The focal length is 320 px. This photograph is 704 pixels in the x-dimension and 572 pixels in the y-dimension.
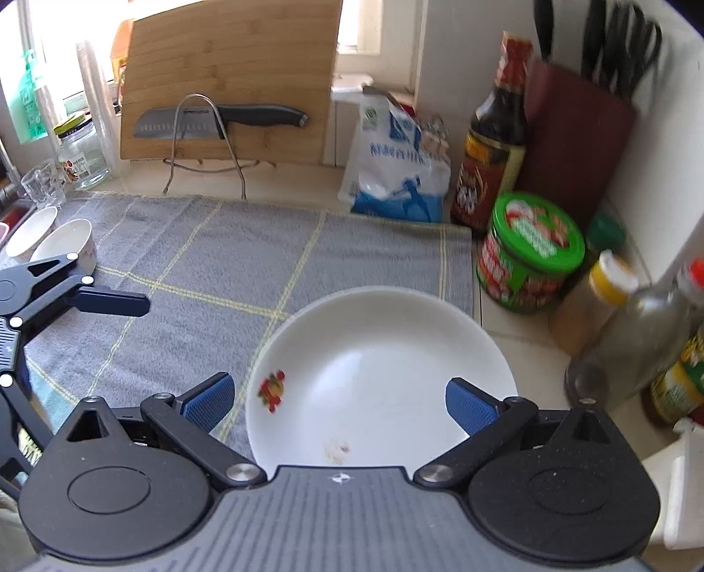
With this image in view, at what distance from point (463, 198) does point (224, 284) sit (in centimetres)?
26.7

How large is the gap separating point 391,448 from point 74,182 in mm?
676

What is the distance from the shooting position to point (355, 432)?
0.705 ft

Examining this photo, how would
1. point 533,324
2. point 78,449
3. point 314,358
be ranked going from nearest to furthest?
point 78,449 → point 314,358 → point 533,324

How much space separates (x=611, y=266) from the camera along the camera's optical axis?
0.685 ft

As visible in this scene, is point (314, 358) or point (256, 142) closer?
point (314, 358)

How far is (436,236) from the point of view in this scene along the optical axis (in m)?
0.344

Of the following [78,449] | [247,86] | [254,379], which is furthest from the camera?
[247,86]

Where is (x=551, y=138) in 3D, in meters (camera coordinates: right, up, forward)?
(0.217, 0.172, 0.257)

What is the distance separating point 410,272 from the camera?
314 mm

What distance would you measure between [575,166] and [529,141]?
61 mm

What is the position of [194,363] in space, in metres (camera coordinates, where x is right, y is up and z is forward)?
(-0.119, -0.047, 0.250)

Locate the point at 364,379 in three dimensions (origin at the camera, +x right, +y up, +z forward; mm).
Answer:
(17, -55, 242)

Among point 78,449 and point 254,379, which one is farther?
point 254,379

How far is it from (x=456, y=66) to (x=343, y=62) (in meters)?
0.186

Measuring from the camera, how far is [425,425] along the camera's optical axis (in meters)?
0.217

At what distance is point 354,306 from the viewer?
0.832 ft

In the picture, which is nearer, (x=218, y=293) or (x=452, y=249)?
(x=218, y=293)

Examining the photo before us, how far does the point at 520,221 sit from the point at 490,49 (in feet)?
0.761

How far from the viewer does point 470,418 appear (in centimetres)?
10.7

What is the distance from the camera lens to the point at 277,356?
0.226 metres

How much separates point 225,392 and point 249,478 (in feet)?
0.241

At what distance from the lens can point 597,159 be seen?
0.247 m
